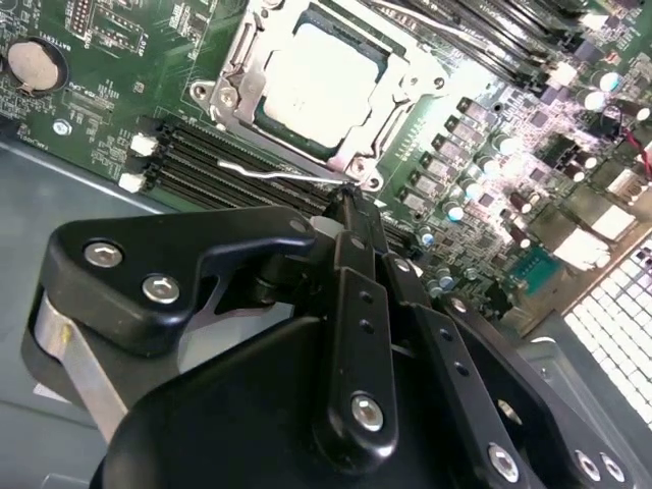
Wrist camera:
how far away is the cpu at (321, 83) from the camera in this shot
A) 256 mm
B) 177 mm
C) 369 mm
B
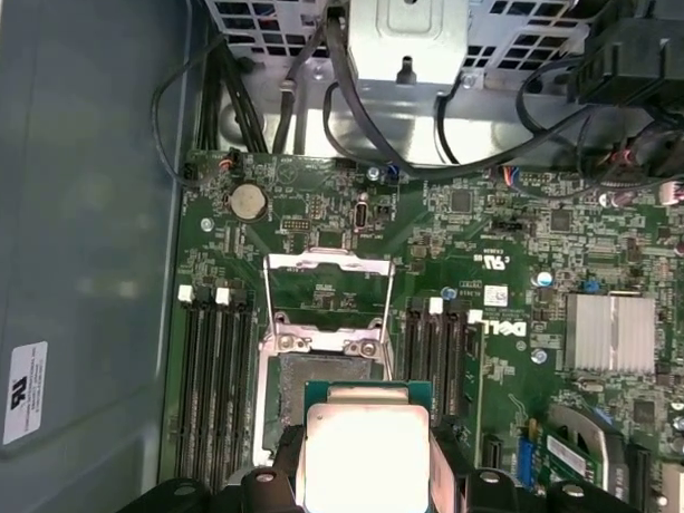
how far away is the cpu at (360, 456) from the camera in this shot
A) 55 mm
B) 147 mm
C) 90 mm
B
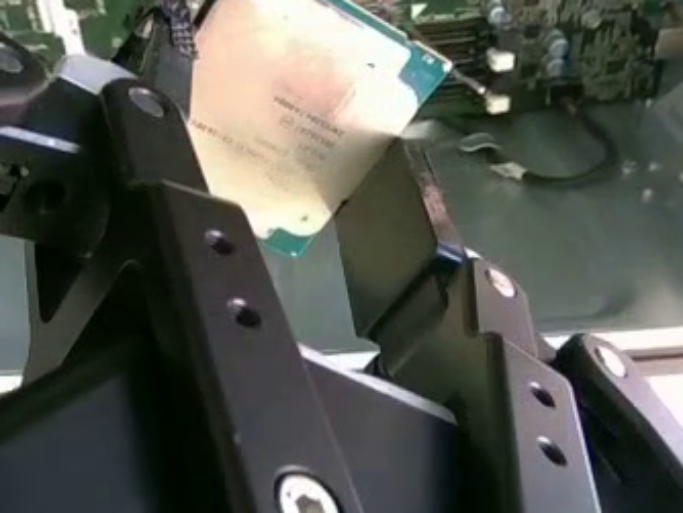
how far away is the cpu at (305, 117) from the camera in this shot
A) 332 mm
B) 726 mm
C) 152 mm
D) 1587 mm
C
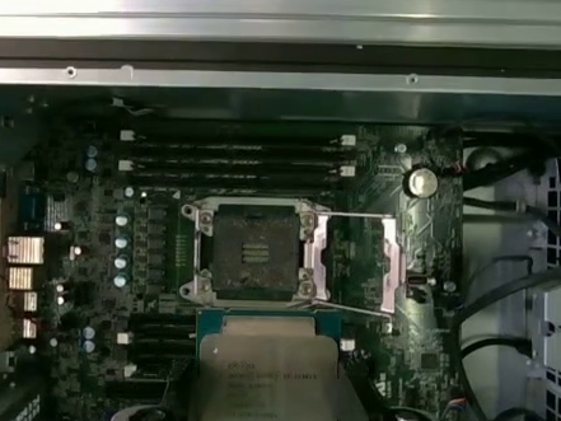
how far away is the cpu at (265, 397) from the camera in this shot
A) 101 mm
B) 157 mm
B
